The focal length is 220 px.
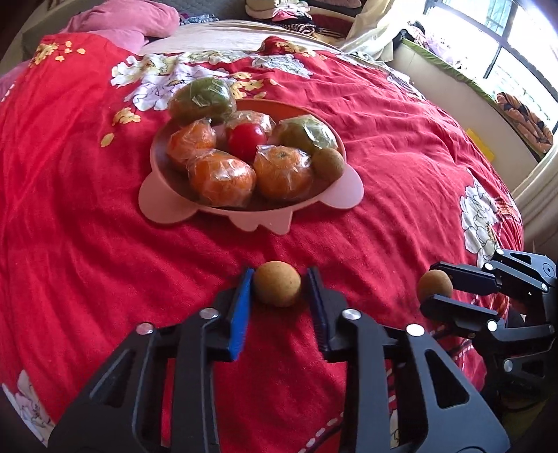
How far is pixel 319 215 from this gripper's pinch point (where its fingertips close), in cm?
5.0

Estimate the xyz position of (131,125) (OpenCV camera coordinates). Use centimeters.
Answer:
(-13.9, -9.2, 15.2)

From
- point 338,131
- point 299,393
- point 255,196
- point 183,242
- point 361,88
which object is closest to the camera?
point 299,393

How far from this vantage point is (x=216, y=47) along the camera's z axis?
0.419 metres

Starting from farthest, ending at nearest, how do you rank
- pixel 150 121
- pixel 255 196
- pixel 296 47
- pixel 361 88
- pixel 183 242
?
1. pixel 296 47
2. pixel 361 88
3. pixel 150 121
4. pixel 255 196
5. pixel 183 242

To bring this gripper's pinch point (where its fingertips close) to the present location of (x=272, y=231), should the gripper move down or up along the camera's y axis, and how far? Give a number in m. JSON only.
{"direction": "up", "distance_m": 0.030}

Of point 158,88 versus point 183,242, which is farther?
point 158,88

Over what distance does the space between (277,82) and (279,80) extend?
1.8cm

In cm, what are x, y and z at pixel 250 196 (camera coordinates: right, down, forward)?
(-1.7, -1.7, 13.2)

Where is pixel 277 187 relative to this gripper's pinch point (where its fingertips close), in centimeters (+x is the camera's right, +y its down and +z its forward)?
(-0.1, -5.7, 0.3)

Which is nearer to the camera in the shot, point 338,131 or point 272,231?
point 272,231

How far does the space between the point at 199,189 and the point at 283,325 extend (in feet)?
0.293

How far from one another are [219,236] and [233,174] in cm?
3.7

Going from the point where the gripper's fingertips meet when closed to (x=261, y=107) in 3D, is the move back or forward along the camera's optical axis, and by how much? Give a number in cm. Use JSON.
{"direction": "forward", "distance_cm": 5.6}

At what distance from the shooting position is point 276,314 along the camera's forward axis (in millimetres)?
106

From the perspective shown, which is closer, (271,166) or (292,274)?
(292,274)

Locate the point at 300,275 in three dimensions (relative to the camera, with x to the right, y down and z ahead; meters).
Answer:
(0.012, 0.030, 0.120)

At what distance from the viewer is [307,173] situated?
0.136m

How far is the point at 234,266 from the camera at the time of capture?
0.117 metres

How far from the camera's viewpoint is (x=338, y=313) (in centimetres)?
8.0

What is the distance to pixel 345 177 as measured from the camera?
0.495 ft

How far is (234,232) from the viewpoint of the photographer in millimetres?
125

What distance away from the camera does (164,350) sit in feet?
0.198

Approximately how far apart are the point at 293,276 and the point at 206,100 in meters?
0.132

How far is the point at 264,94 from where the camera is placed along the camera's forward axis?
207 millimetres

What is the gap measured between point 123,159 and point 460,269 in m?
0.260

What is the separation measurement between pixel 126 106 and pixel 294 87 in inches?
7.95
